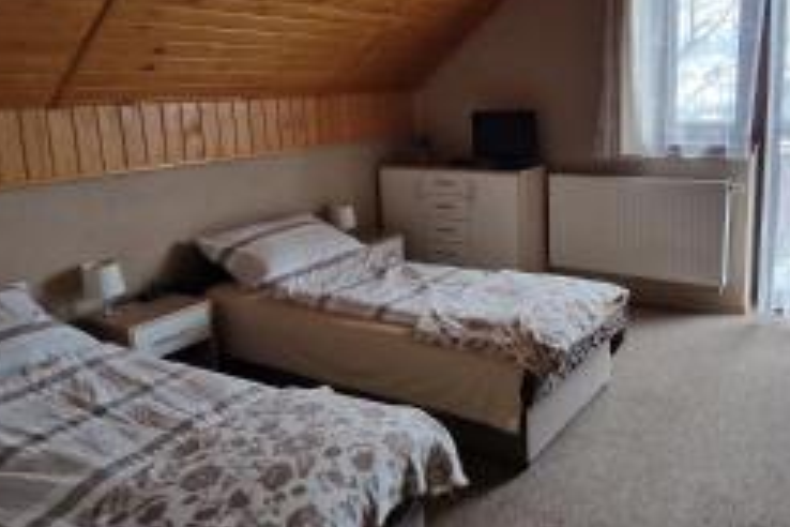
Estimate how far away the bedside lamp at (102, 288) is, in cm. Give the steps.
Opposite edges: (102, 259), (102, 310)
Actual size: about 20.9 cm
Apparent size = 310 - 259 = 51 px
Focal length: about 680 px
Depth = focal length * actual size / apparent size = 680 * 20.9 / 51 = 278.7 cm
